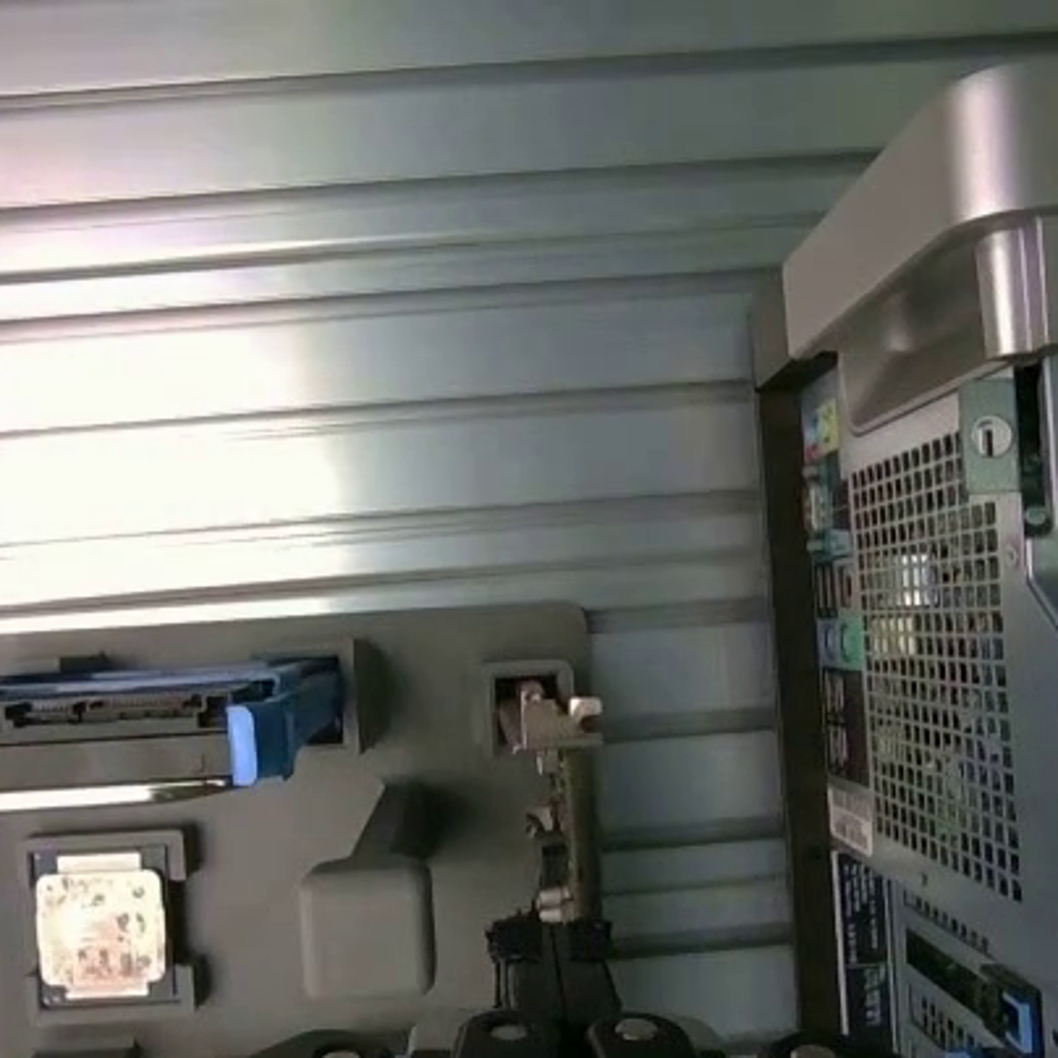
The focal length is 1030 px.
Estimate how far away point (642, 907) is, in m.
0.38
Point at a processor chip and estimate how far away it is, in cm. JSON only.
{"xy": [100, 928], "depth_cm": 34.9}
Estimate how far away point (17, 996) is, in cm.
36.8
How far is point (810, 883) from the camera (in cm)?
36.0
